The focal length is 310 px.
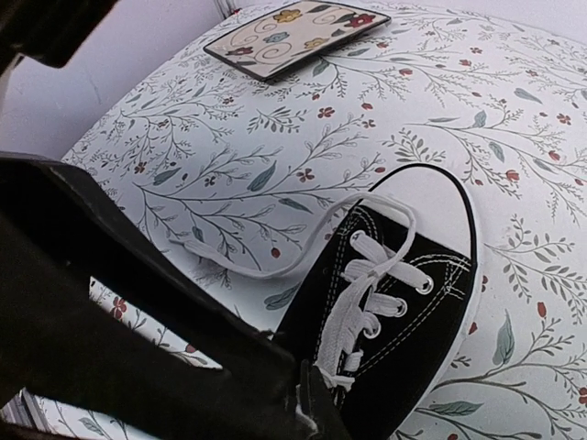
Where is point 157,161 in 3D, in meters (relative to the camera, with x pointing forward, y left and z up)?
(0.311, 0.148, 0.061)

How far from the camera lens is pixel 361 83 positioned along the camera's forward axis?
29.7 cm

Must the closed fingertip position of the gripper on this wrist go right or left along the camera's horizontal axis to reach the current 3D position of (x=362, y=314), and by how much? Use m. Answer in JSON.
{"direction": "right", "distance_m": 0.029}

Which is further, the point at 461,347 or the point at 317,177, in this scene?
the point at 317,177

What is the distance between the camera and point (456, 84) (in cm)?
26.5

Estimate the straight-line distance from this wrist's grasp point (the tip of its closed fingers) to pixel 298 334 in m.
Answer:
0.051

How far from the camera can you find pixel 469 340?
0.145m

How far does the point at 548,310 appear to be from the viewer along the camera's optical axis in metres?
0.137

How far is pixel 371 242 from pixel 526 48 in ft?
1.202

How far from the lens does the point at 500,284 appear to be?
0.156 metres

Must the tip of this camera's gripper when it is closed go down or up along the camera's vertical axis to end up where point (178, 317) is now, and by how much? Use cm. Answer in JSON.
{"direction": "up", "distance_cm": 3.1}

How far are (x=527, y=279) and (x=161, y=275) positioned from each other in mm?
194

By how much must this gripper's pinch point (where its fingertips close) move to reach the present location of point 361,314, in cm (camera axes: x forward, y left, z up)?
(3.8, -2.8, 1.0)

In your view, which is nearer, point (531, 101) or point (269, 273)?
point (269, 273)

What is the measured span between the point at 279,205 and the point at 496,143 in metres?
0.183

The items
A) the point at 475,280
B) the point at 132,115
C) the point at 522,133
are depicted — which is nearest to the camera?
the point at 475,280

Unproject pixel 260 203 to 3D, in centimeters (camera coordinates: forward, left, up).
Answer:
(23.9, 2.7, 1.2)

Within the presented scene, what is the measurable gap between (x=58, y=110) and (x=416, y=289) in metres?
0.609

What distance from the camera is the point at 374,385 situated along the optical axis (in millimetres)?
125

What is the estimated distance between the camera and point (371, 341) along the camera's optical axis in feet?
0.447

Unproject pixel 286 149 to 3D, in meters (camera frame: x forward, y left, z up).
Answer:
(0.266, 0.007, 0.059)

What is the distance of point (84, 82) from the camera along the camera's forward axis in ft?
1.478

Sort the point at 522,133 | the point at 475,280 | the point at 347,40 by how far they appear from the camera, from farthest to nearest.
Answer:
the point at 347,40, the point at 522,133, the point at 475,280

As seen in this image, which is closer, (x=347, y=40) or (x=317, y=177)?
(x=317, y=177)

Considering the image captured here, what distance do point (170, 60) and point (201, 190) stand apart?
1.266 ft

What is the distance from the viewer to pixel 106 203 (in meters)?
0.068
